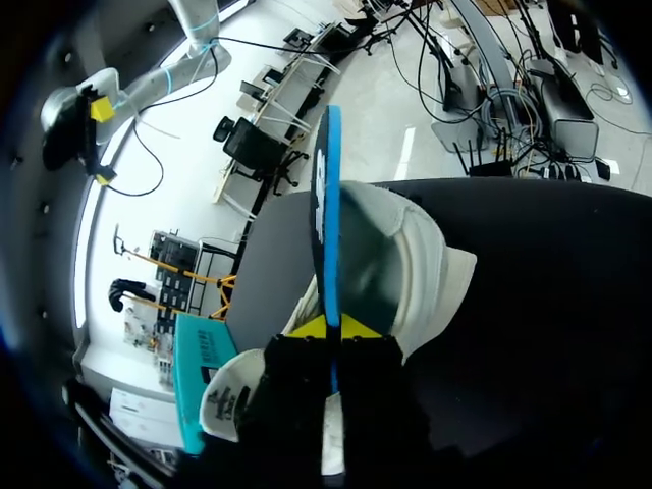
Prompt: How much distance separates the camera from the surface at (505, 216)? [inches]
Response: Estimated at 5.3 inches.

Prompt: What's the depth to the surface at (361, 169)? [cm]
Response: The depth is 161.3 centimeters.

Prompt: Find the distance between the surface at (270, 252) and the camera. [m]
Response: That's 0.451 meters.

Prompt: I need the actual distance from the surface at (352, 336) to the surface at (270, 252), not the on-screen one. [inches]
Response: It's about 15.3 inches.

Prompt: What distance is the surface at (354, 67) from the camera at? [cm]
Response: The camera is 254.5 centimeters from the surface at (354, 67).

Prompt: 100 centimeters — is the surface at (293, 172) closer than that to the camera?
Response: no

